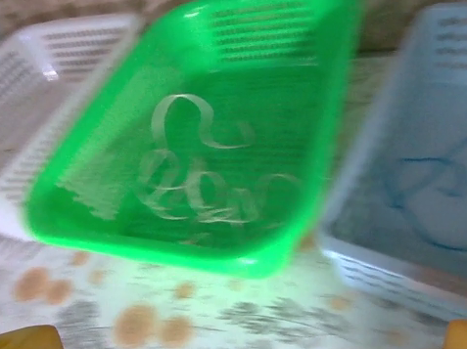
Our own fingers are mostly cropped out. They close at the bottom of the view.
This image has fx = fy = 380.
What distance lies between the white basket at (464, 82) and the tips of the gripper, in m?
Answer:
roughly 0.418 m
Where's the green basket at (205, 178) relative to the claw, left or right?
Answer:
left
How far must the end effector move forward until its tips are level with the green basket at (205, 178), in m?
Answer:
roughly 0.326 m
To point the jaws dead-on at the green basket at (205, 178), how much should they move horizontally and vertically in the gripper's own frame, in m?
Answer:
0.047 m left, 0.089 m down
